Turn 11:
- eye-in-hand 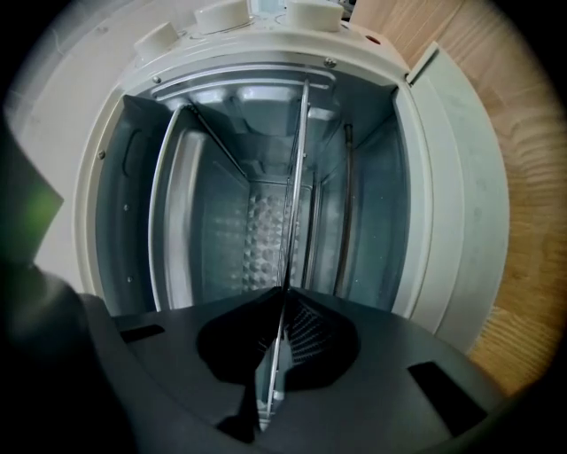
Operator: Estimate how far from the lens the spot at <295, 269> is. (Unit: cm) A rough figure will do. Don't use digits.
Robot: twenty-seven centimetres
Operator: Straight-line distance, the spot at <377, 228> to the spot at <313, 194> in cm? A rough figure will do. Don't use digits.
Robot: nineteen centimetres
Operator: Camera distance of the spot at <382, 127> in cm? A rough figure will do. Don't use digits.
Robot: nine centimetres
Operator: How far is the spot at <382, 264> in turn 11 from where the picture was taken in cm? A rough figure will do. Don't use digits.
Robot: nine centimetres
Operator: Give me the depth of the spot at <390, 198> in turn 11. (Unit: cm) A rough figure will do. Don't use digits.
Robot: eight centimetres
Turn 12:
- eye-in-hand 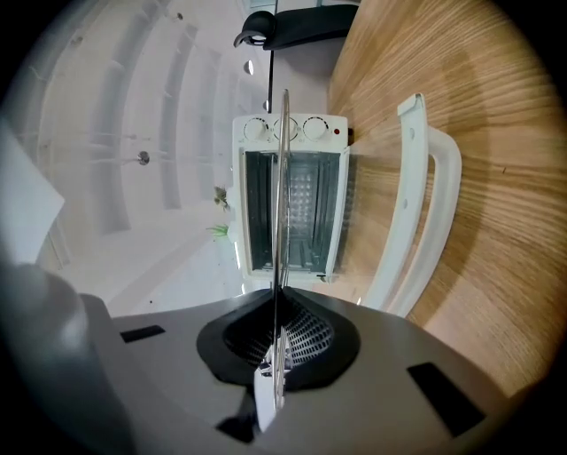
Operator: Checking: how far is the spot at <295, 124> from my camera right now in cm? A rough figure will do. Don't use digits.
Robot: twenty-three centimetres
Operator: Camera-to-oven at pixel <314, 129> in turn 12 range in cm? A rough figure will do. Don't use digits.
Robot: twenty-three centimetres
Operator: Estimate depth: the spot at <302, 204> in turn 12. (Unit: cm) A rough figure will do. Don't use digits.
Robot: fifty-two centimetres
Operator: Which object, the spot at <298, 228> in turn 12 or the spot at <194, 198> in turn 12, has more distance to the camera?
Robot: the spot at <194, 198> in turn 12
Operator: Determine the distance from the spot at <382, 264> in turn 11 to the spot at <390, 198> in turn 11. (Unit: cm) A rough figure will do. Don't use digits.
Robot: five centimetres
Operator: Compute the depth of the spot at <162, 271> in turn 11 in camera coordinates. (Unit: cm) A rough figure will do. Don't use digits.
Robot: seven centimetres
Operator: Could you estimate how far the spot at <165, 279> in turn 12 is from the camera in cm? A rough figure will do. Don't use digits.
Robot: two hundred twenty-six centimetres
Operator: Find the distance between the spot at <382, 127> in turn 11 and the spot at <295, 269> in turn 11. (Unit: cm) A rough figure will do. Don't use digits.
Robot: twenty-seven centimetres
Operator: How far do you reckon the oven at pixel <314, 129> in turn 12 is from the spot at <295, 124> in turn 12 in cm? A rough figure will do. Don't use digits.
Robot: four centimetres
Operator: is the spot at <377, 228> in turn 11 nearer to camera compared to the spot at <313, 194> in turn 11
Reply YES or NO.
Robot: YES
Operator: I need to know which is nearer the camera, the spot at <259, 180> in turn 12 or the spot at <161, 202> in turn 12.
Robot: the spot at <259, 180> in turn 12
